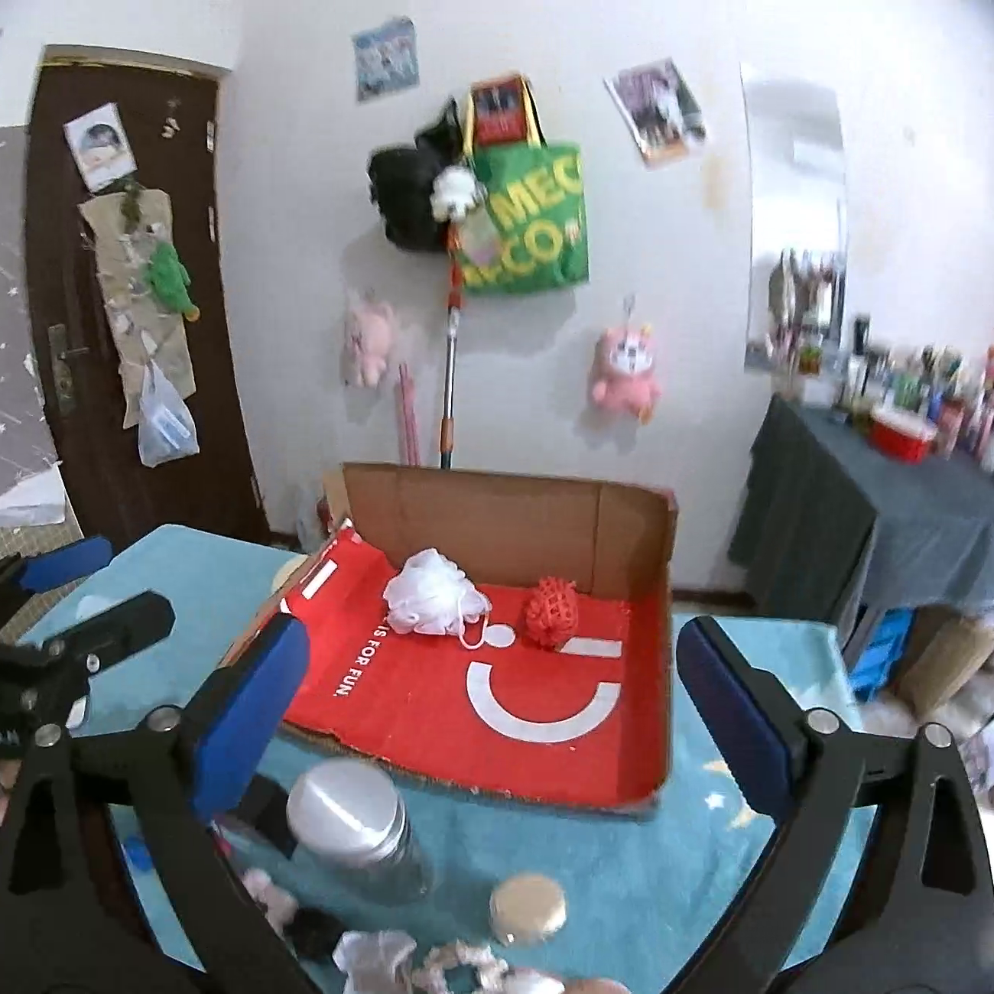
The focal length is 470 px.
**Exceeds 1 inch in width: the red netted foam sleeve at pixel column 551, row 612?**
yes

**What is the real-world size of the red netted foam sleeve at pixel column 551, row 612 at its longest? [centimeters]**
I'd guess 6.9 centimeters.

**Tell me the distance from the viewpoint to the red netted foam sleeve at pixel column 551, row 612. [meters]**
0.408 meters or so.

